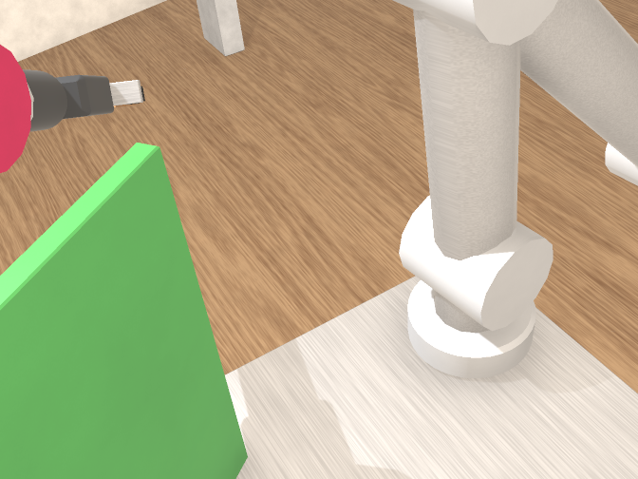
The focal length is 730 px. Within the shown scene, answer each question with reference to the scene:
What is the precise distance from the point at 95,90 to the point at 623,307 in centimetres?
136.8

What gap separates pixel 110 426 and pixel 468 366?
1.014ft

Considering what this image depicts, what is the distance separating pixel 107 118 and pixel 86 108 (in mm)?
1946

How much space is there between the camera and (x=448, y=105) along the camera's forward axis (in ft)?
1.47

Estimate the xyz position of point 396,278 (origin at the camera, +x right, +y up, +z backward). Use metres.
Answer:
(0.183, -0.093, -1.718)

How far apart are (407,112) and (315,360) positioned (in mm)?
1711

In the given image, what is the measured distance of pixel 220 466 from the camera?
0.53 m

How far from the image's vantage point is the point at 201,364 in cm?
46.8

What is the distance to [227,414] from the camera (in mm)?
519

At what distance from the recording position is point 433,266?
566mm

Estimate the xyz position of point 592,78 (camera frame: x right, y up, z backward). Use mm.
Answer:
(179, 105, -469)

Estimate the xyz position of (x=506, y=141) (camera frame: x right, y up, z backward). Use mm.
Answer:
(122, 64, -470)

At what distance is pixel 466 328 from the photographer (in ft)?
1.96

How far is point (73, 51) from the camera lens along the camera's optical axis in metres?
2.75

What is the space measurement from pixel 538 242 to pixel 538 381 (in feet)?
0.43

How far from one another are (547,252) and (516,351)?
0.09m

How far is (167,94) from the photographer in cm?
245.4

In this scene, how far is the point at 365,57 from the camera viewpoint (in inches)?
99.76
